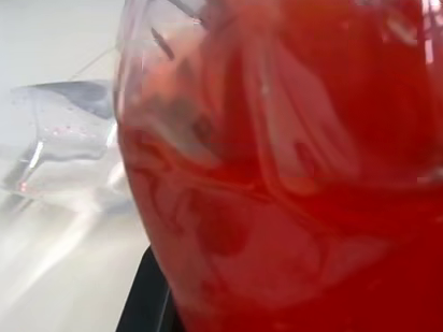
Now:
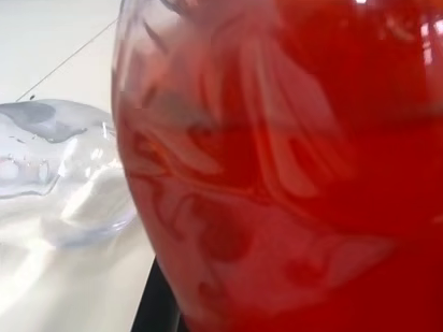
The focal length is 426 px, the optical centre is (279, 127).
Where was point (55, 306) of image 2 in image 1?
[100, 261]
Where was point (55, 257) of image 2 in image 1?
[99, 220]
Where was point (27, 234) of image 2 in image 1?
[77, 197]
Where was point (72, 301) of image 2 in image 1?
[115, 257]
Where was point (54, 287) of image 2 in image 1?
[99, 245]
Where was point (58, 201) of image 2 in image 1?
[105, 170]
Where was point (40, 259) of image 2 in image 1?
[86, 221]
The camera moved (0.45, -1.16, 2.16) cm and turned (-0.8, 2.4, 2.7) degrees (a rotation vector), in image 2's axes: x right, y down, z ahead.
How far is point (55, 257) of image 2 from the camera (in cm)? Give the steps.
In image 1: (99, 220)
Lens distortion: small
With the camera's turn undone = (99, 220) rotated by (0.8, -2.4, -2.7) degrees = (83, 224)
Shift in y = 224 − 257 = -33 px
Pixels from centre = 224 − 127 = 97 px
Depth = (focal length × move down − pixels from centre × move ahead) ÷ shift = (426 × (-1.16) − 97 × 2.16) ÷ (-33) = (-494.16 − 209.52) ÷ (-33) = -703.68 ÷ (-33) = 21.3 cm
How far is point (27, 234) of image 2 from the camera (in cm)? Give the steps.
In image 1: (77, 197)
Lens distortion: small
With the camera's turn undone = (77, 197) rotated by (0.8, -2.4, -2.7) degrees = (59, 202)
Shift in x = 59 − 27 = 32 px
Pixels from centre = 59 − 279 = -220 px
Depth = (focal length × move right − pixels from centre × move ahead) ÷ shift = (426 × 0.45 − (-220) × 2.16) ÷ 32 = (191.7 − (-475.2)) ÷ 32 = 666.9 ÷ 32 = 20.8 cm
